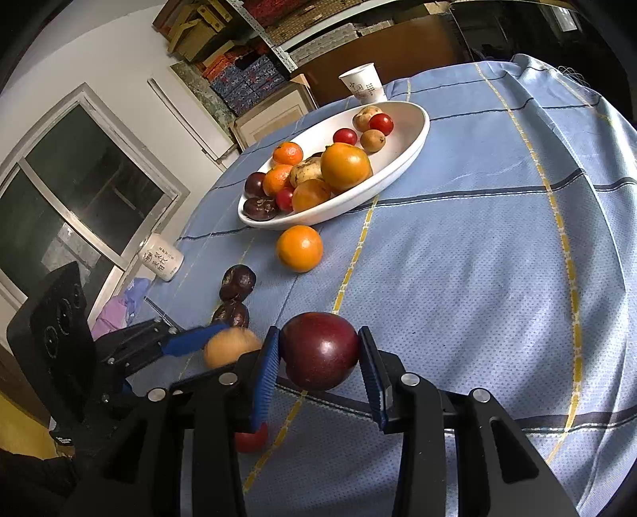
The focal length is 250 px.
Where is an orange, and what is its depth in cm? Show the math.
Pixel: (299, 245)
Edges: (284, 231), (317, 264)
Span in the image = √((317 - 284)² + (264 - 231)²) = 47 px
Physical span ≈ 3.7 cm
Depth = focal length × physical span / span in the image = 250 × 3.7 / 47 = 19.7 cm
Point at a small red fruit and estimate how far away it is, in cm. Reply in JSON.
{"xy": [381, 121], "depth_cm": 25.1}
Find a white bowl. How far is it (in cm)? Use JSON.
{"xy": [410, 126], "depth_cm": 23.6}
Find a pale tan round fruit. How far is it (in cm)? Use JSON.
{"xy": [372, 140], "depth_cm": 24.5}
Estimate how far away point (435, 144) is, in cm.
21.9
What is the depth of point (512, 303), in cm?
10.4
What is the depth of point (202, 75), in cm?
116.8
